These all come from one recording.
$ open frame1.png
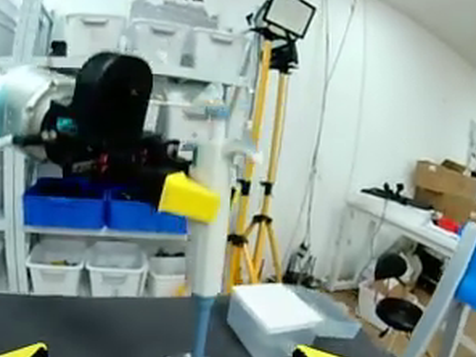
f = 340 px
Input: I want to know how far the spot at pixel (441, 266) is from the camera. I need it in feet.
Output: approx. 9 feet
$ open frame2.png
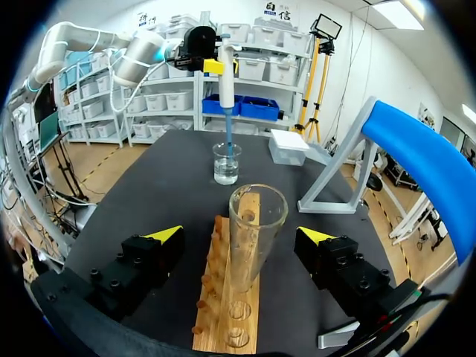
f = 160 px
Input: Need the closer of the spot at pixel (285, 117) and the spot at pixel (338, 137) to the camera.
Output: the spot at pixel (285, 117)
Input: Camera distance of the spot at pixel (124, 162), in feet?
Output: approx. 5 feet
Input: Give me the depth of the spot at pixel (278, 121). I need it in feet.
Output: approx. 5 feet
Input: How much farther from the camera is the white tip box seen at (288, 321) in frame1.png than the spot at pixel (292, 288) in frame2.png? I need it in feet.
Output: 1 foot
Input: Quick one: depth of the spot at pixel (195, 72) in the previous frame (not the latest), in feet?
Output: approx. 5 feet
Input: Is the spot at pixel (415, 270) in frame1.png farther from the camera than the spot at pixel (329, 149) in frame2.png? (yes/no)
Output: yes
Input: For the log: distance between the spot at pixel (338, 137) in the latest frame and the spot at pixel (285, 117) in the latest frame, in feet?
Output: approx. 4 feet
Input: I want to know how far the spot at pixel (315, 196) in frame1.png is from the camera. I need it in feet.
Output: approx. 9 feet
